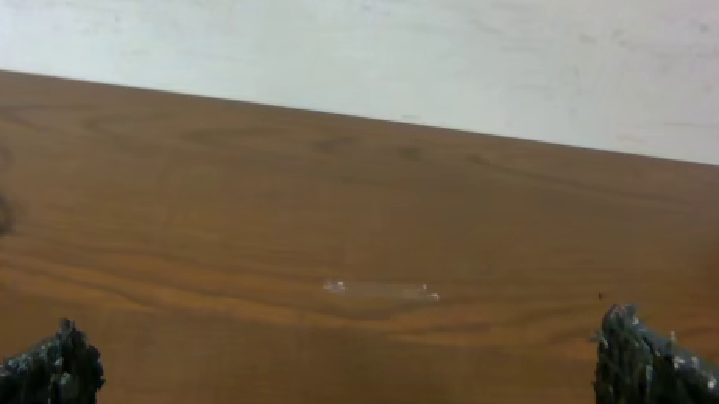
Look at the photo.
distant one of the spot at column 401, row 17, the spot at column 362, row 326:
the spot at column 401, row 17
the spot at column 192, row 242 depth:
371 mm
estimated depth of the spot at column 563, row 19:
563 mm
